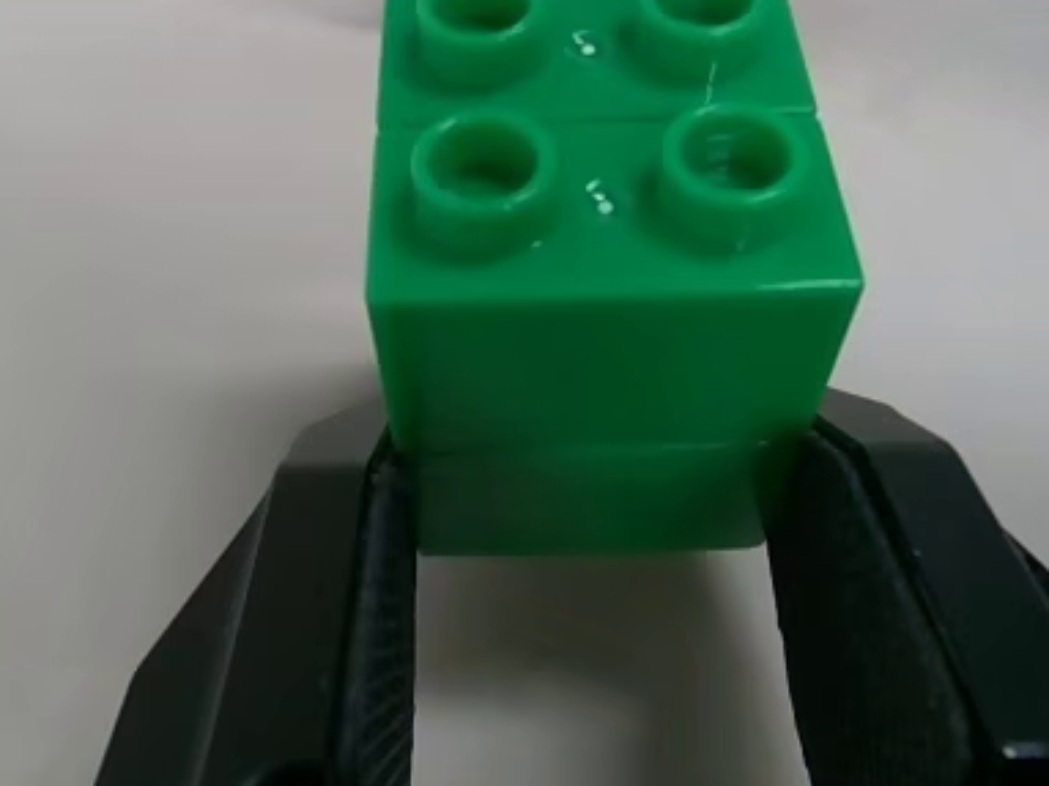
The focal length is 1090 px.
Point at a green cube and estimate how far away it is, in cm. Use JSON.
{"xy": [612, 267], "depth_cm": 7.6}
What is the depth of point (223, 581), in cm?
7.3
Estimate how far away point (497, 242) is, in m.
0.076
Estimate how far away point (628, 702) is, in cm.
9.7
